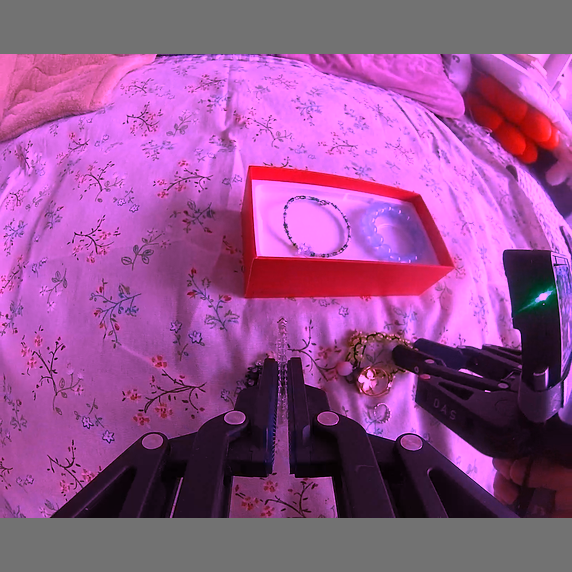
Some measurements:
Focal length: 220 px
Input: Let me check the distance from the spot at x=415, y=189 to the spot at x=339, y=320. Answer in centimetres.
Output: About 23.9 cm, straight-line.
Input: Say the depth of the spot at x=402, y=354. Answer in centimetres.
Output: The depth is 19.8 cm.
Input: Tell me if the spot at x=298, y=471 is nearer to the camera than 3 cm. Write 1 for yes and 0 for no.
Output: 0
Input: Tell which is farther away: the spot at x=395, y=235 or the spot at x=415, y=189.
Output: That's the spot at x=415, y=189.
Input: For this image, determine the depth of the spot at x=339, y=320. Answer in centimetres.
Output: It's roughly 21.3 cm from the lens.
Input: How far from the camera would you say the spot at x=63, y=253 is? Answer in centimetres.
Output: Depth: 17.7 cm.
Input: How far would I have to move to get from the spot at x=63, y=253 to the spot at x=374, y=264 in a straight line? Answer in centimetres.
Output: Around 27.2 cm.
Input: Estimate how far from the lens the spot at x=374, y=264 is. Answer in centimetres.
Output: Its depth is about 18.0 cm.
